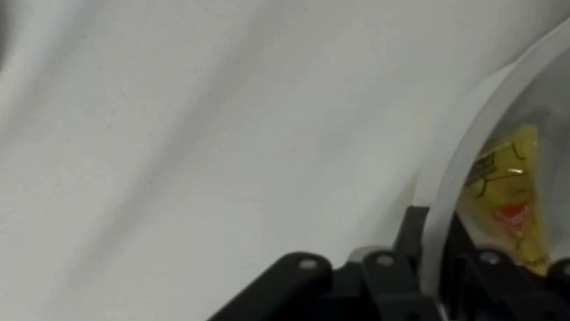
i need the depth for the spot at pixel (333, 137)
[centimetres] approx. 20.2 centimetres
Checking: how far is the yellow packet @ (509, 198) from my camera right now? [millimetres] approx. 193 millimetres
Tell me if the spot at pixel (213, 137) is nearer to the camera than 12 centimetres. no
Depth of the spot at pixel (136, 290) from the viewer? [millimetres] approx. 209 millimetres
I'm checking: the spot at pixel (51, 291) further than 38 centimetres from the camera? no
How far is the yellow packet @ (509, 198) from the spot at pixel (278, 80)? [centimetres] approx. 10.0 centimetres
